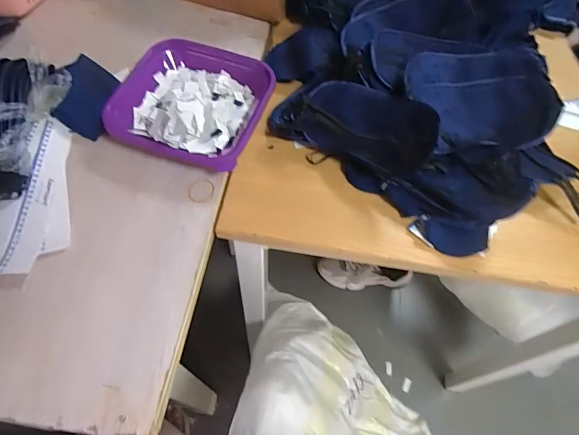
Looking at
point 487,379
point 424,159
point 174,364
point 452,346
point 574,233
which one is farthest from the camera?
point 452,346

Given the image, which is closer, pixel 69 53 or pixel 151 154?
pixel 151 154

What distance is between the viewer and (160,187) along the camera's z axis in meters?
0.49

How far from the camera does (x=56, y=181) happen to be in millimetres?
490

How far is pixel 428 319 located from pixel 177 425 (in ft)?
2.62

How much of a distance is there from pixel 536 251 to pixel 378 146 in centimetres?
22.5

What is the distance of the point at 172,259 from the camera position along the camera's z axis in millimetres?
444

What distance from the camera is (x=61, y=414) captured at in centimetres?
36.3

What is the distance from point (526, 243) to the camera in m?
0.48

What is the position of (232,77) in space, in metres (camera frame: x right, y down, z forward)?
(-0.080, -0.198, 0.564)

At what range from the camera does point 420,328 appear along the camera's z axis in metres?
1.27

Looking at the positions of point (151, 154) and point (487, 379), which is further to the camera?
point (487, 379)

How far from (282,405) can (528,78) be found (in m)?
0.51

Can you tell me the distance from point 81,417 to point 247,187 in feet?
0.95

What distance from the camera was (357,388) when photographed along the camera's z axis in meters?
0.70

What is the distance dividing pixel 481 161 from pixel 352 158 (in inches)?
6.22

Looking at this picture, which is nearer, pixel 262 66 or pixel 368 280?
pixel 262 66

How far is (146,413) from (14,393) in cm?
12.6

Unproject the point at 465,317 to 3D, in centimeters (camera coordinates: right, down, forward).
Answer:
(54.1, 30.8, 122.9)

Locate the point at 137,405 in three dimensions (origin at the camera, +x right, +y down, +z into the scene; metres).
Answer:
(-0.140, 0.173, 0.369)

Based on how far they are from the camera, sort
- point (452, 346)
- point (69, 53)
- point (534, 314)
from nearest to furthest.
point (69, 53), point (534, 314), point (452, 346)

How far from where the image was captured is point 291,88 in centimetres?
59.4

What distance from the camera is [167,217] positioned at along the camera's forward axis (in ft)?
1.52
